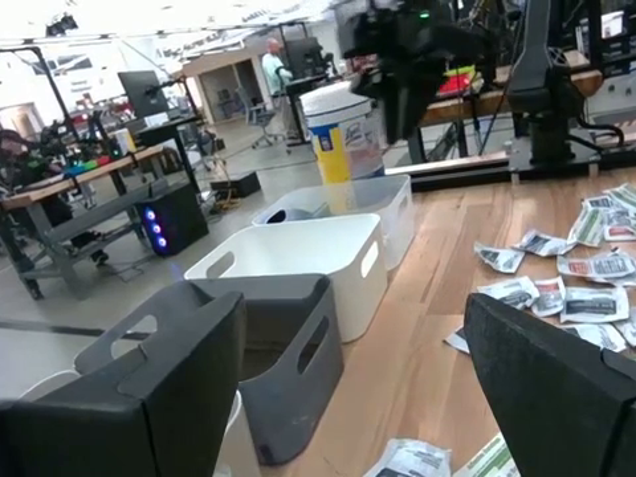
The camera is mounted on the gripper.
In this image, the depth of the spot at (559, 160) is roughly 0.657 m.
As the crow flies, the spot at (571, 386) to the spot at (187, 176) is 3.801 m.
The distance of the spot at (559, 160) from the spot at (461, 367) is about 0.466 m.
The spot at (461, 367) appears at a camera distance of 0.343 m.
